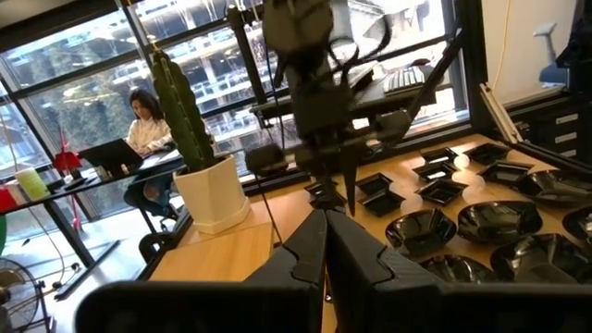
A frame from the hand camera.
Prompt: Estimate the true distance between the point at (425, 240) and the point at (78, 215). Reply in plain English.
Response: The real-world distance between the point at (425, 240) and the point at (78, 215) is approximately 375.5 centimetres.

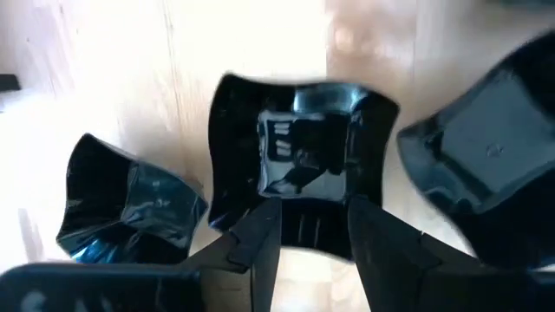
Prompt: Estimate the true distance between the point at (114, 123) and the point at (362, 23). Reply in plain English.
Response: The real-world distance between the point at (114, 123) and the point at (362, 23) is approximately 17.2 centimetres.

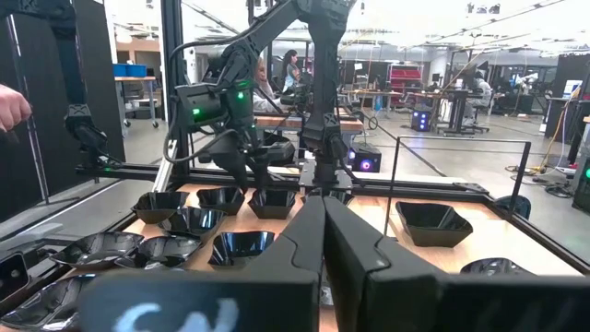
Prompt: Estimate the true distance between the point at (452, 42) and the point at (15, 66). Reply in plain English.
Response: The real-world distance between the point at (452, 42) and the point at (15, 66) is approximately 427.8 centimetres.

